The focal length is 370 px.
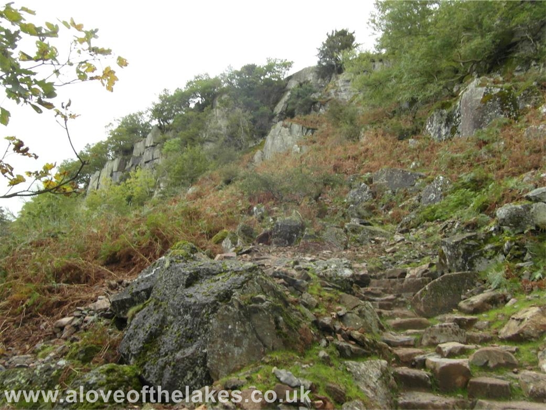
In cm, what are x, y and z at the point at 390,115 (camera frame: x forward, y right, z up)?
(1723, 544, 413)

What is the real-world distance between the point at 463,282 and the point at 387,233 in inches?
129

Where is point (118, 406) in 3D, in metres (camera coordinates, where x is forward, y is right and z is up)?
(2.72, -1.13, -1.47)

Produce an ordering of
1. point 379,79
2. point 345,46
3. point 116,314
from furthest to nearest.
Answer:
point 345,46 > point 379,79 > point 116,314

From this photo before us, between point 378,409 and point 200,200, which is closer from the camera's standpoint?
point 378,409

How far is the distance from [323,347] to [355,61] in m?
17.7

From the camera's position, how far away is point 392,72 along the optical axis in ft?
52.3

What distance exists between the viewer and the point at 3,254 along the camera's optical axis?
589 centimetres

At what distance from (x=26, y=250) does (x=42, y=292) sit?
1615mm

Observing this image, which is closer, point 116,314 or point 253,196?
point 116,314

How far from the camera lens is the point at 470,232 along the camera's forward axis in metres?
6.01

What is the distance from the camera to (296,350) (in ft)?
10.3

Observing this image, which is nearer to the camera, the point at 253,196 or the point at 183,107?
the point at 253,196

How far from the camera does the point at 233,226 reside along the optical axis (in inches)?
368

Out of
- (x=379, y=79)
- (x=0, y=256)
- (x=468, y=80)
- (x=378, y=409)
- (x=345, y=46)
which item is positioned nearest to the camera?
(x=378, y=409)

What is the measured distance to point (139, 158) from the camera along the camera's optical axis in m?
32.5

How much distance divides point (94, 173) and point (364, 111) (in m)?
28.5

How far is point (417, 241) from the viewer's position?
24.4 ft

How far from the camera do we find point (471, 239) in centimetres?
574

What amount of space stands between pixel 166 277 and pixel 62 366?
115 cm

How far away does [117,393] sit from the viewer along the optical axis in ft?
9.20

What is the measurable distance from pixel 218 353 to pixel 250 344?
0.27m

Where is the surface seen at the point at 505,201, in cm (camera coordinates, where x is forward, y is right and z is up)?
(652, 408, 6)
